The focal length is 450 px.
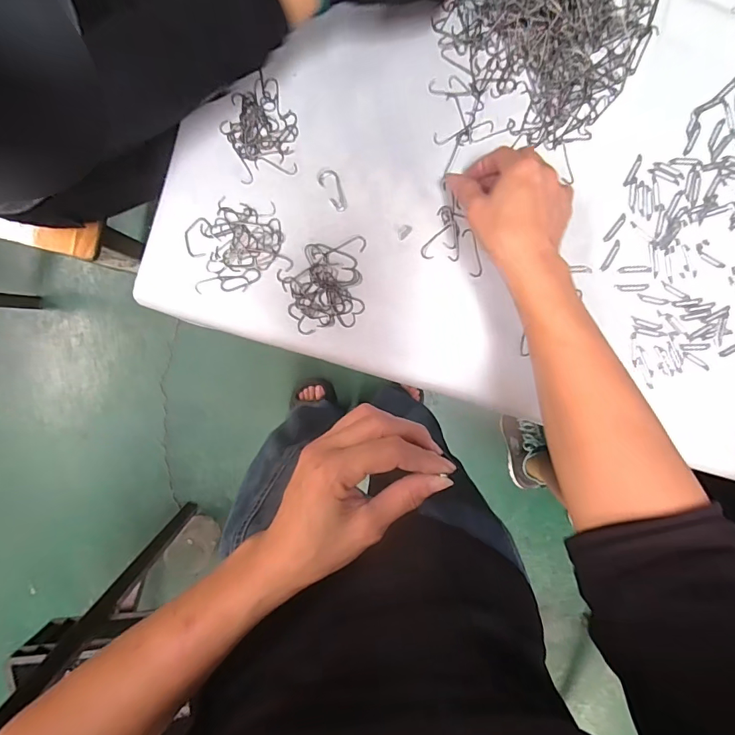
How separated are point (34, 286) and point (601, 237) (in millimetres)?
1274

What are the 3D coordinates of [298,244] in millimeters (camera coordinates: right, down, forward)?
(-64, -114, 412)

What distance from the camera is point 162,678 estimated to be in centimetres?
25.0

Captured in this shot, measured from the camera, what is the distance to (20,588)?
53.97 inches

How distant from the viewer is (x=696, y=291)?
0.436 metres

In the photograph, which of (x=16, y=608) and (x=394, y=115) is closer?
(x=394, y=115)

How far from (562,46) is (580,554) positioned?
1.406 feet

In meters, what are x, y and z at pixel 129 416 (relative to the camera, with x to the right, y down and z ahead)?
(-0.622, 0.129, 1.165)

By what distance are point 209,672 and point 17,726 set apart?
100 mm

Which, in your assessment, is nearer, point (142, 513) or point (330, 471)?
point (330, 471)

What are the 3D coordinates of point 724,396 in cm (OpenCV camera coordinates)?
(35.8, 2.9, 44.7)

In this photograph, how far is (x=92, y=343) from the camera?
1.160 m

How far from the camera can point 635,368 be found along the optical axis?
1.437 ft

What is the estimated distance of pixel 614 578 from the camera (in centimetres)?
26.2

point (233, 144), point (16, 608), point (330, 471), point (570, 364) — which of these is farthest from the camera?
point (16, 608)

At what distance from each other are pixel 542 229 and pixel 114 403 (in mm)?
1159

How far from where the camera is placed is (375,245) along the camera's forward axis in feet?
1.369

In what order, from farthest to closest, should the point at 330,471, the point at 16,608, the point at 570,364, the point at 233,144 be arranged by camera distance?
the point at 16,608
the point at 233,144
the point at 570,364
the point at 330,471

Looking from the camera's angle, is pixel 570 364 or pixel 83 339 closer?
pixel 570 364

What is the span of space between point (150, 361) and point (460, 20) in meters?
1.048

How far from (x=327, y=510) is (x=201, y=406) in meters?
1.029

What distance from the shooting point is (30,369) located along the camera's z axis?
3.861 feet

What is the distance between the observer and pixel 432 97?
410mm
